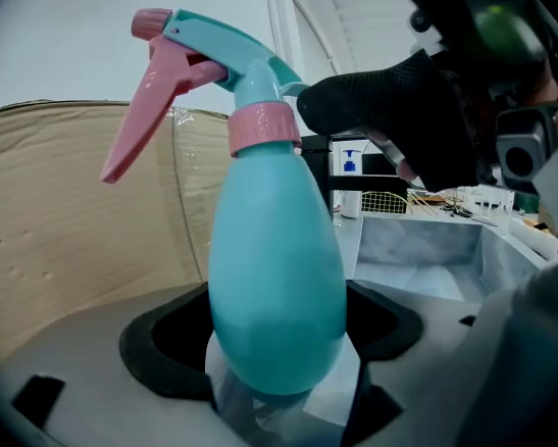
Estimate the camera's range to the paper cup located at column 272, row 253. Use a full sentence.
I don't see a paper cup.
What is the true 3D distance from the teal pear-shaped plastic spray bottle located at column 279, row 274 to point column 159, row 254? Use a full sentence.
The real-world distance between the teal pear-shaped plastic spray bottle located at column 279, row 274 and point column 159, row 254 is approximately 0.134 m.
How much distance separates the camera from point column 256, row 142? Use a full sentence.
The scene depth at point column 256, row 142 is 0.064 m.
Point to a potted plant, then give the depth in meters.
This photo doesn't show any potted plant.
